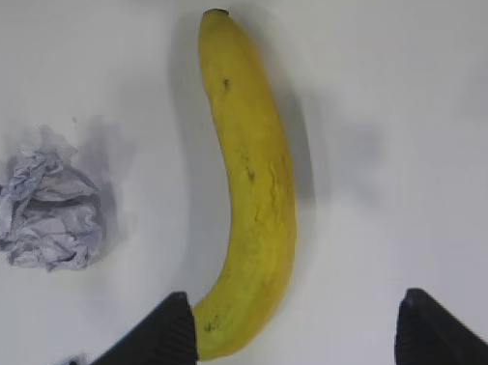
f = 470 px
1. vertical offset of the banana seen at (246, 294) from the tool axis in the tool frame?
Down: 6.5 centimeters
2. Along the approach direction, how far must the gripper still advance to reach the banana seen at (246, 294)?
9.7 centimeters
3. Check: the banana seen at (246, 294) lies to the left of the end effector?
Yes
